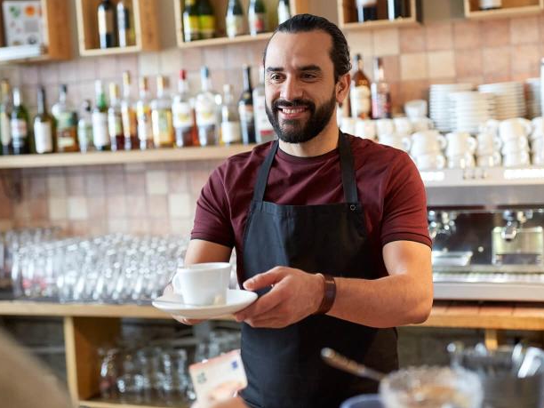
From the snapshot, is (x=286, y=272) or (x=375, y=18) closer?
(x=286, y=272)

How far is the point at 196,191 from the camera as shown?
4.11 meters

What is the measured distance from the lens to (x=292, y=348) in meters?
2.13

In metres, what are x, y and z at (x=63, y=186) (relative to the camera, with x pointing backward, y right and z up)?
(-4.37, -1.05, 0.09)

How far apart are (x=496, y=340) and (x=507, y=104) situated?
0.93m

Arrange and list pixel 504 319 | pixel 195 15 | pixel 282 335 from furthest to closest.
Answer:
1. pixel 195 15
2. pixel 504 319
3. pixel 282 335

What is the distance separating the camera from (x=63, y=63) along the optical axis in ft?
14.1

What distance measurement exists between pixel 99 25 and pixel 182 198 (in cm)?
90

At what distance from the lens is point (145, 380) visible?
12.2ft

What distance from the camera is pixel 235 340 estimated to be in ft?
11.9

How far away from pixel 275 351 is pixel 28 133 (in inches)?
102

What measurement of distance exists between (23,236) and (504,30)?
7.88 feet

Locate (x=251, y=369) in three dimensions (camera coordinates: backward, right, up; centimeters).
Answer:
(-221, -5, -42)

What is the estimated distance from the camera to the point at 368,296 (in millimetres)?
1902

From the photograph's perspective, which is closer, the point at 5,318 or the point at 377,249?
the point at 377,249

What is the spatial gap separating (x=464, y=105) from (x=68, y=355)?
1965 millimetres

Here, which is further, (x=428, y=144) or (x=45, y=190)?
(x=45, y=190)

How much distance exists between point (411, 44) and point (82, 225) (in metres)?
1.85

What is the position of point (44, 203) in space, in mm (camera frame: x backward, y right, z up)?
(-4420, -1161, 4)

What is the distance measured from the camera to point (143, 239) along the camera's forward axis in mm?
3939

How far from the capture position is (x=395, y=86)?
3.72 m

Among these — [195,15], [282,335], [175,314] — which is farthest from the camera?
[195,15]

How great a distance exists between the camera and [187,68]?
4.07 meters
